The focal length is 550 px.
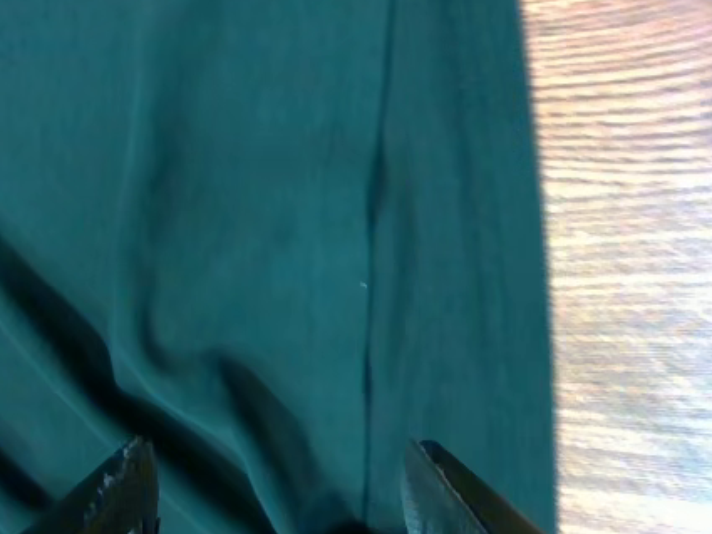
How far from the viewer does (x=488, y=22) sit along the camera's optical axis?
17.1 centimetres

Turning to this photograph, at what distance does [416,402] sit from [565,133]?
98 millimetres

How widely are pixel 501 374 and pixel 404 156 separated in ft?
0.255

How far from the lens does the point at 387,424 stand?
0.636 ft

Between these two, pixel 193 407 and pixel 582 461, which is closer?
pixel 582 461

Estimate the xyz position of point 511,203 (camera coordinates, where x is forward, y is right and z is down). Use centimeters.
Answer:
(17.6, 4.8, -2.0)

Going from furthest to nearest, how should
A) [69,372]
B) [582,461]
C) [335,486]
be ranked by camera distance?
[69,372], [335,486], [582,461]

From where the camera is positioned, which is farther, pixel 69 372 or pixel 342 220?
pixel 69 372

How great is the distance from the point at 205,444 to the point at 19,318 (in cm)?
11.0

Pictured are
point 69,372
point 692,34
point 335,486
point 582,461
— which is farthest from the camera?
point 69,372

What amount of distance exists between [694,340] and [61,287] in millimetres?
236

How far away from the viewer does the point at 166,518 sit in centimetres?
22.0

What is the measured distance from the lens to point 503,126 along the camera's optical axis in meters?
0.174

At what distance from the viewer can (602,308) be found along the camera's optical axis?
17.2 cm

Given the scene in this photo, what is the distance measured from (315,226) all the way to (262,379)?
0.062 meters

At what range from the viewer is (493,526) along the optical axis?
6.5 centimetres

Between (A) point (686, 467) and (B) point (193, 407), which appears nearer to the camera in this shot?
(A) point (686, 467)

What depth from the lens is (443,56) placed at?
17.6 centimetres

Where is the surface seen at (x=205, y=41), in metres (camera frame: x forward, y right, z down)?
(0.197, -0.056, -0.085)

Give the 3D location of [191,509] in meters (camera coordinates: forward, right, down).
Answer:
(0.217, -0.068, 0.100)

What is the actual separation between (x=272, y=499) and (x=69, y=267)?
0.131m

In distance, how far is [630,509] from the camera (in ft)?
0.580

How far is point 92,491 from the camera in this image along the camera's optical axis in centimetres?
6.7
